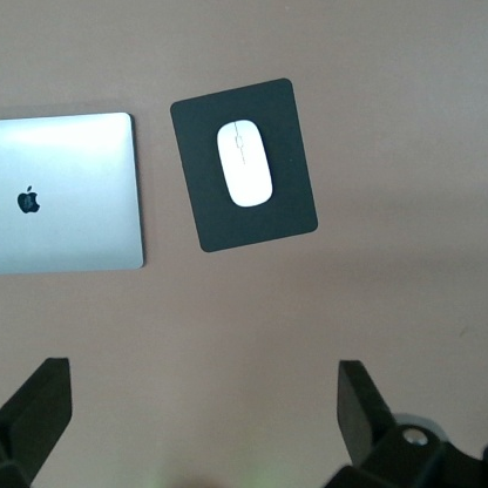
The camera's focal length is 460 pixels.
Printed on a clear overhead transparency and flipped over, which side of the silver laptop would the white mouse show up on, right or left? Left
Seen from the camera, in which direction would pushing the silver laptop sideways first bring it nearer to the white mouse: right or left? Right
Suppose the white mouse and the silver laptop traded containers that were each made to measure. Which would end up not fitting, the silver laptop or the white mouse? The silver laptop
